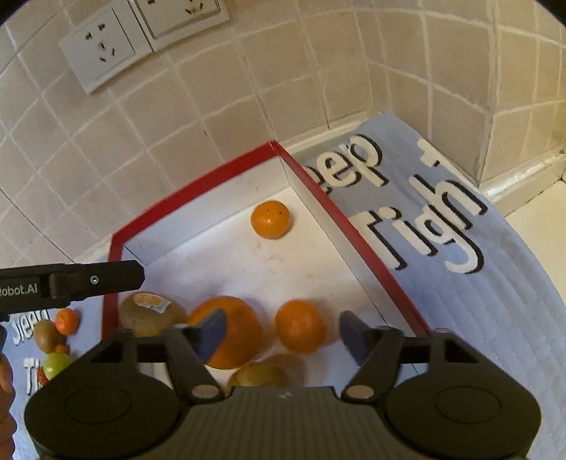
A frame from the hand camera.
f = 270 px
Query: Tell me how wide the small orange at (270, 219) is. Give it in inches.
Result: 1.5 in.
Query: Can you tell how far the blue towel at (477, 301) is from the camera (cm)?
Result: 16.6 cm.
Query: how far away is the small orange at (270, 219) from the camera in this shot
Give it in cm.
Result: 25.0 cm.
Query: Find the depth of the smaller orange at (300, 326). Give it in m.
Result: 0.173 m.
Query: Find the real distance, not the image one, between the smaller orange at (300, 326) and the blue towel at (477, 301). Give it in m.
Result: 0.142 m.
